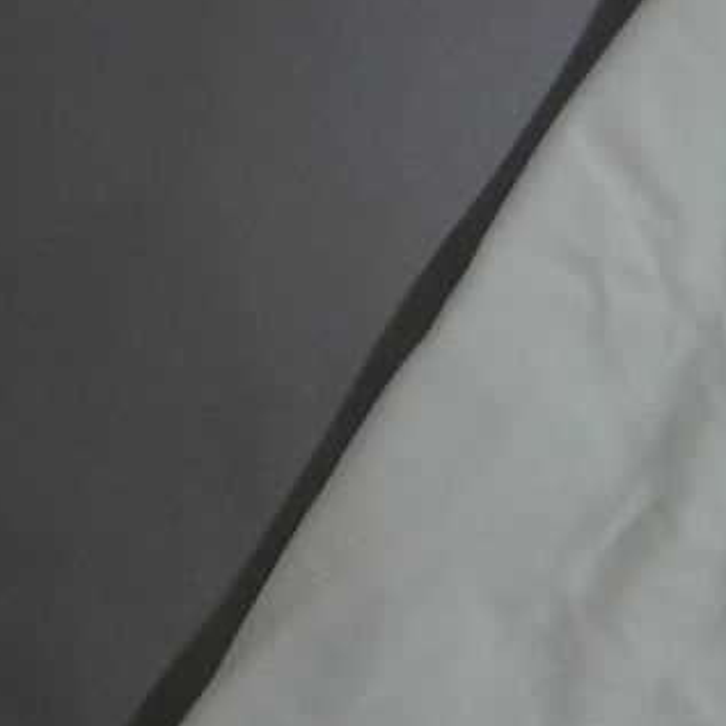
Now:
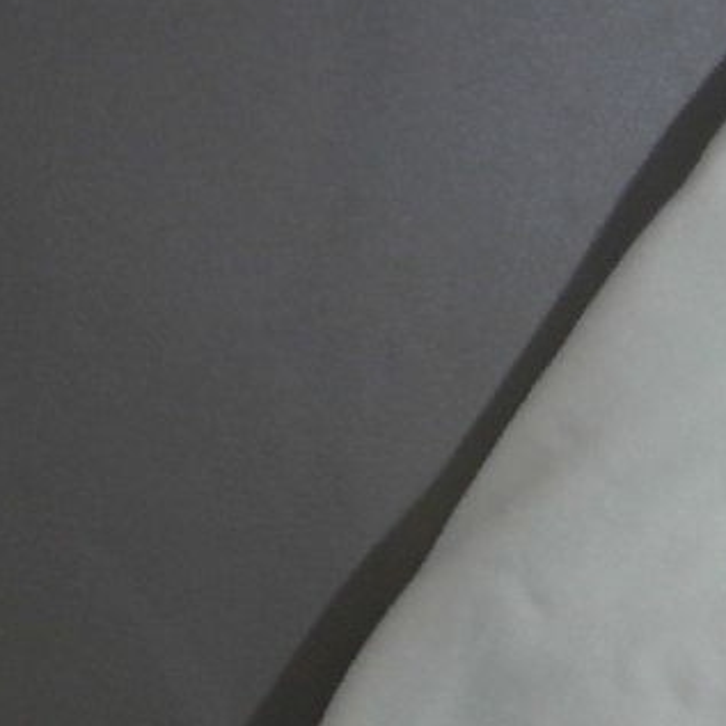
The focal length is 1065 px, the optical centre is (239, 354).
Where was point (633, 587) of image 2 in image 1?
[396, 689]
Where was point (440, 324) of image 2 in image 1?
[210, 472]
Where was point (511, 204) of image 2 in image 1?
[270, 365]
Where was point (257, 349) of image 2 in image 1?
[43, 507]
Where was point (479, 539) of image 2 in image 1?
[253, 658]
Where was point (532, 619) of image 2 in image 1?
[305, 724]
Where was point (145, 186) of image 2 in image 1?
out of view
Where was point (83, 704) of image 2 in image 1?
out of view
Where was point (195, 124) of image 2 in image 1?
out of view
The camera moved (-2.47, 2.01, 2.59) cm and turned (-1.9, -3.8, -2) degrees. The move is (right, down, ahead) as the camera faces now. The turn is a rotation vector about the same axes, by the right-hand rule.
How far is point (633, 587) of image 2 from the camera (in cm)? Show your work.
Match in image 1: (396, 689)
Lens distortion: small
With the camera's turn undone = (396, 689) rotated by (1.9, 3.8, 2) degrees = (456, 661)
Disparity in x = 456 − 633 = -177 px
Pixels from centre = 456 − 239 = 217 px
Depth = (focal length × move right − pixels from centre × move ahead) ÷ disparity = (1065 × (-2.47) − 217 × 2.59) ÷ (-177) = (-2630.55 − 562.03) ÷ (-177) = -3192.58 ÷ (-177) = 18.0 cm
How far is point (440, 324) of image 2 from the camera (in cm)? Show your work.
Match in image 1: (210, 472)
Lens distortion: small
With the camera's turn undone = (210, 472) rotated by (1.9, 3.8, 2) degrees = (277, 437)
Disparity in x = 277 − 440 = -163 px
Pixels from centre = 277 − 239 = 38 px
Depth = (focal length × move right − pixels from centre × move ahead) ÷ disparity = (1065 × (-2.47) − 38 × 2.59) ÷ (-163) = (-2630.55 − 98.42) ÷ (-163) = -2728.97 ÷ (-163) = 16.7 cm
